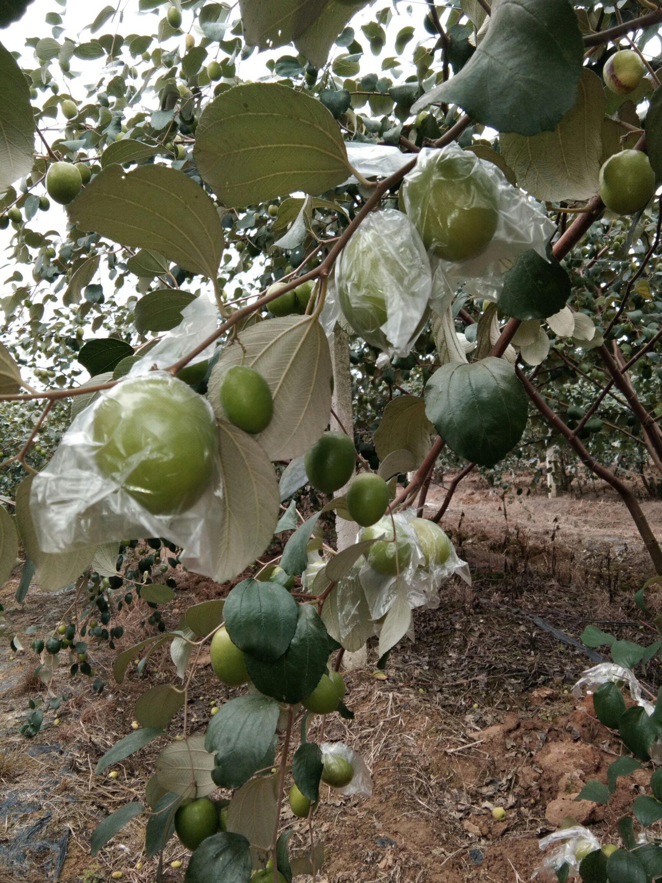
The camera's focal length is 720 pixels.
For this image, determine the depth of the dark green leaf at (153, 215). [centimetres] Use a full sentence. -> In camera coordinates, the dark green leaf at (153, 215) has a depth of 37.3cm.
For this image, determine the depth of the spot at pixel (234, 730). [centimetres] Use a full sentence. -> In camera coordinates, the spot at pixel (234, 730) has a depth of 57.7cm.
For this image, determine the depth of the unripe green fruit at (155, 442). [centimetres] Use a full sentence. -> In camera coordinates, the unripe green fruit at (155, 442) has a depth of 33.0cm.
